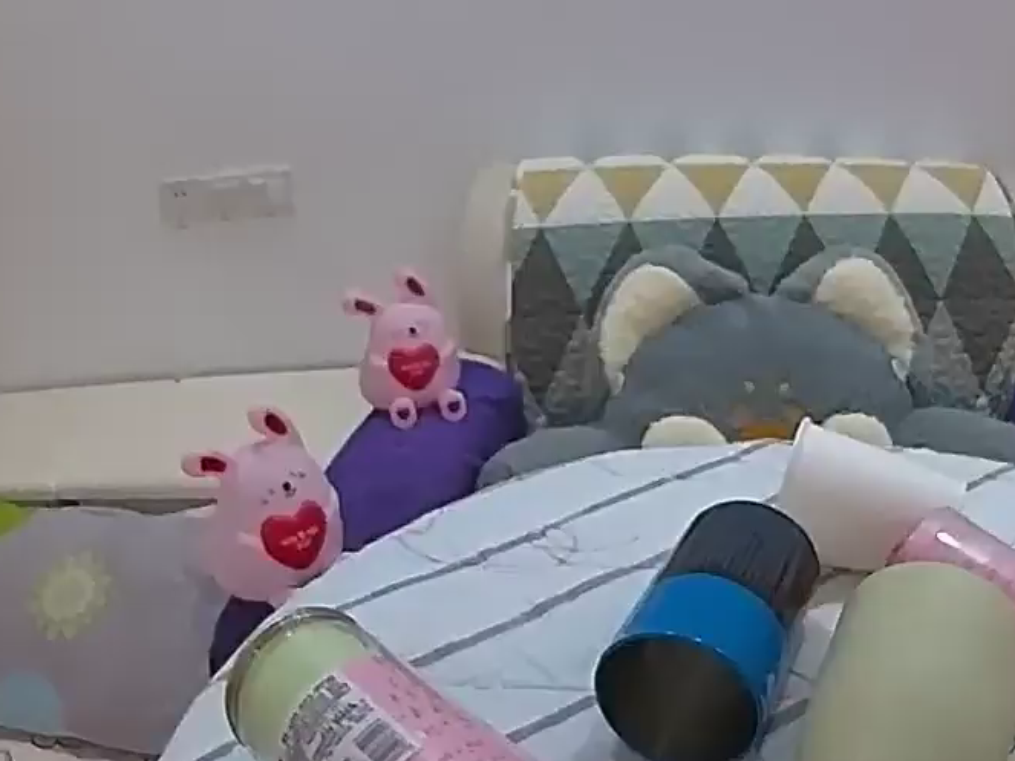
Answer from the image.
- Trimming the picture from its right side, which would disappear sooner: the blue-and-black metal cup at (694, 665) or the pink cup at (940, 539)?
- The pink cup.
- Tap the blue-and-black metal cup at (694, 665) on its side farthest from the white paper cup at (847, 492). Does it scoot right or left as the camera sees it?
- Right.
